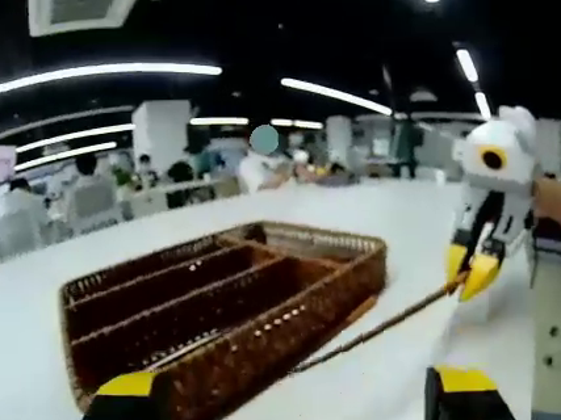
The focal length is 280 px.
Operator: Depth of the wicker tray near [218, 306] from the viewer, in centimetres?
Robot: 25.3 cm.
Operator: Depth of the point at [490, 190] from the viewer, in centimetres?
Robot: 23.3 cm.
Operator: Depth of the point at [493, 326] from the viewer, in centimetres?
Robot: 19.8 cm.
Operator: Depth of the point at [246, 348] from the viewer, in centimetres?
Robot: 17.2 cm.
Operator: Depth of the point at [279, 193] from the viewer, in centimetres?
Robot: 128.0 cm.
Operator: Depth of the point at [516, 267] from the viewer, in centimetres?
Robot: 31.5 cm.
